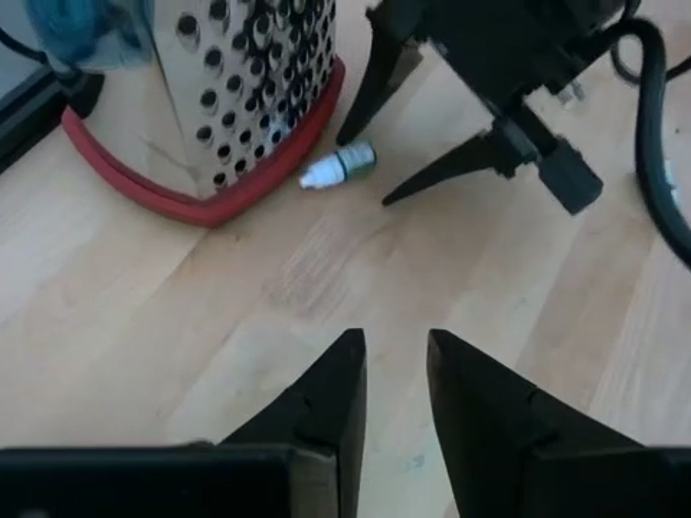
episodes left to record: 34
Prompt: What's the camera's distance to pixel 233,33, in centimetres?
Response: approximately 17.3 centimetres

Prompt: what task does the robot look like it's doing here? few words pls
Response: picking up a small bottle

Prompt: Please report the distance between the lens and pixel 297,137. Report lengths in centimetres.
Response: approximately 27.2 centimetres

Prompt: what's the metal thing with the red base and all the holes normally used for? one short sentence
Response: It's normally used for grating food such as cheese or vegetables.

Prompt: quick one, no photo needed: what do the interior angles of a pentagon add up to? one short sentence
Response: The interior angles of a pentagon add up to 540 degrees.

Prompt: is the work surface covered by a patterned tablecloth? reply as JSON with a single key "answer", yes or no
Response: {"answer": "no"}

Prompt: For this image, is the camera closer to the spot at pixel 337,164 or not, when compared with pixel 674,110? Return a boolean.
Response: true

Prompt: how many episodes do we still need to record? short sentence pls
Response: There are 34 episodes left to record.

